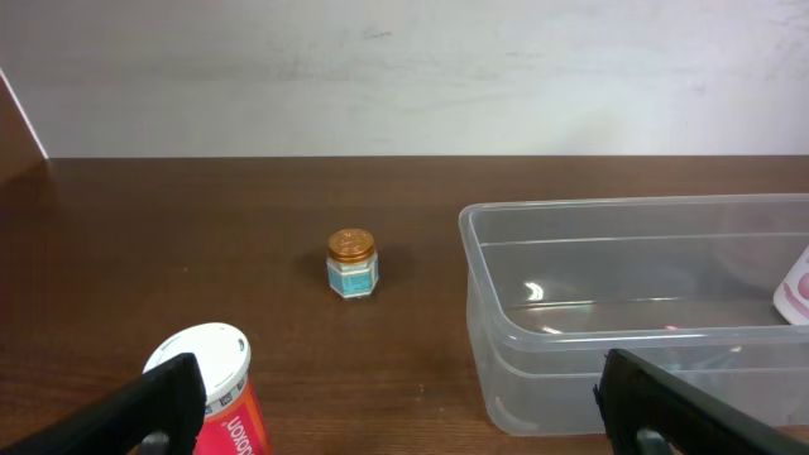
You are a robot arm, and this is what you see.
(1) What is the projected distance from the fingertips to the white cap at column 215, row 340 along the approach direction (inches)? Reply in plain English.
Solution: Counting only the direction the gripper points, the white cap at column 215, row 340 is ahead of the jaw tips by 2.2 in.
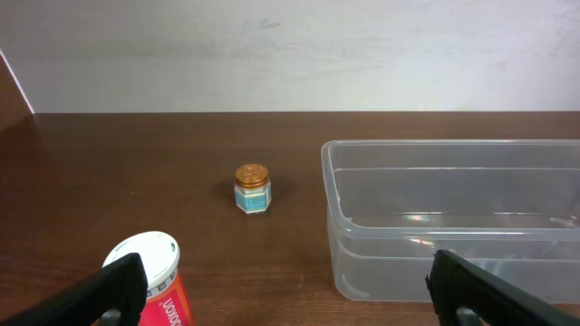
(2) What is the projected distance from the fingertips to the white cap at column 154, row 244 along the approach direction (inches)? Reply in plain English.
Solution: Counting only the direction the gripper points, the white cap at column 154, row 244 is ahead of the jaw tips by 2.2 in.
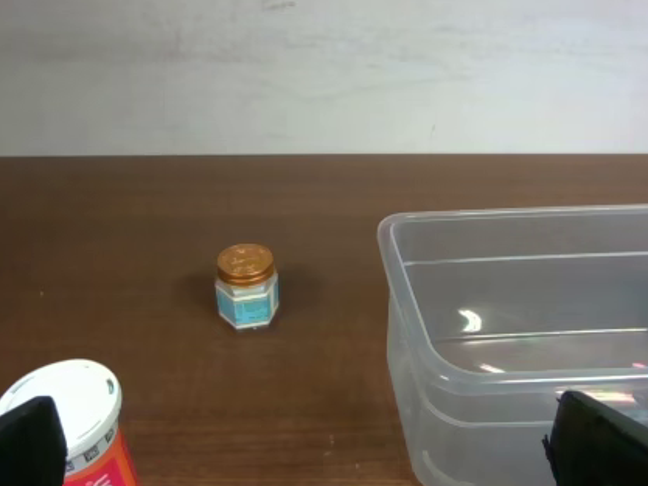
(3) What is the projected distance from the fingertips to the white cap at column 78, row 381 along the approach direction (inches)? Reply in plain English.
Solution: Counting only the direction the gripper points, the white cap at column 78, row 381 is ahead of the jaw tips by 2.2 in.
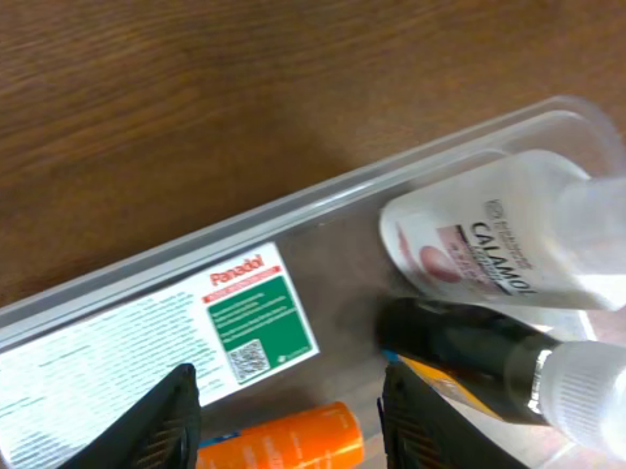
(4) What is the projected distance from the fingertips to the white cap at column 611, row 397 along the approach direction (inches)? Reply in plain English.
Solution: Counting only the direction the gripper points, the white cap at column 611, row 397 is ahead of the jaw tips by 0.4 in.
